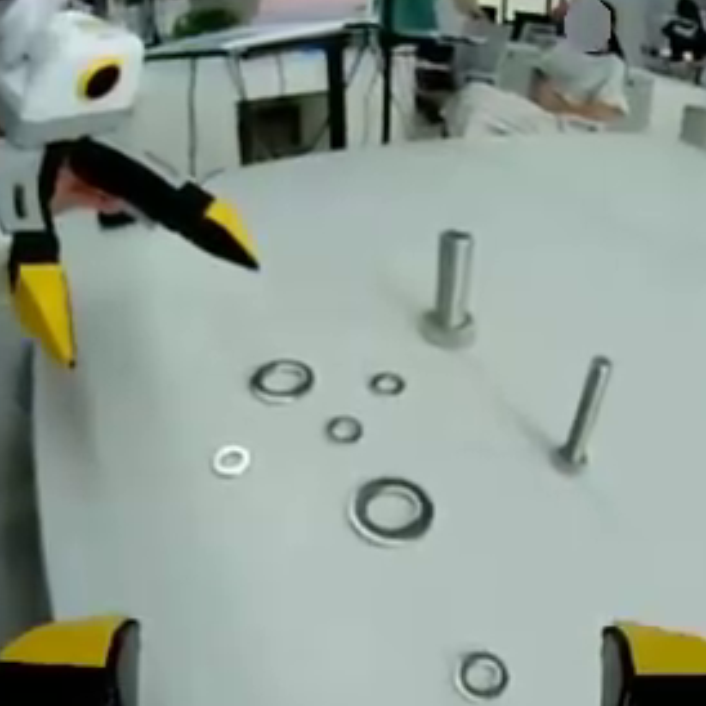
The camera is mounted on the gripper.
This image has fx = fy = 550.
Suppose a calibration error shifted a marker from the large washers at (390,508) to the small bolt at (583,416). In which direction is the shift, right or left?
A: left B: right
B
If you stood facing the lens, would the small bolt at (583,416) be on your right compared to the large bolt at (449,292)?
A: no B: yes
A
